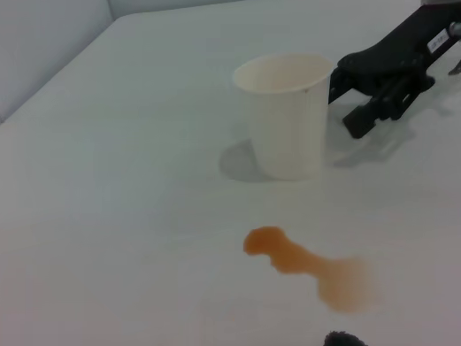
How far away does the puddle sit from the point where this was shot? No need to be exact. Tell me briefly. Close to 33 centimetres.
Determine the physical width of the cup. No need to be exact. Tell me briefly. Probably around 6 centimetres.
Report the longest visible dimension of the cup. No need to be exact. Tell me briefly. About 10 centimetres.
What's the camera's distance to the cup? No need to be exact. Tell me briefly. 37 centimetres, roughly.
